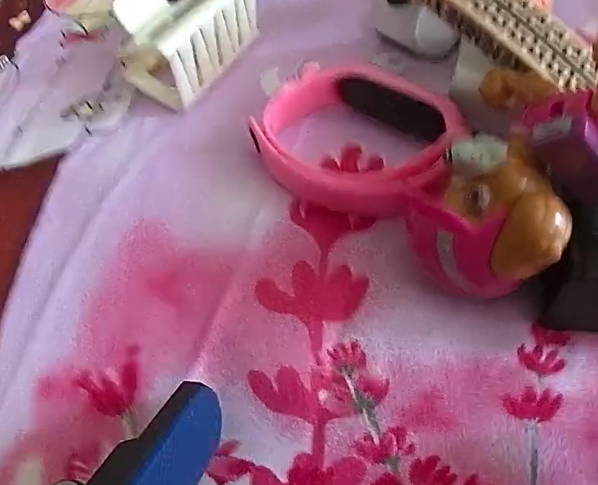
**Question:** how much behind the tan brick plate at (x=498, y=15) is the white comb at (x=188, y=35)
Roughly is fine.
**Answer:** 32 millimeters.

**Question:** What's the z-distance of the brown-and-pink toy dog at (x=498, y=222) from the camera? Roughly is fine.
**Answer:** 107 millimeters.

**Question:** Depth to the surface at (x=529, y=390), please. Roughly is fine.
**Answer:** 114 millimeters.

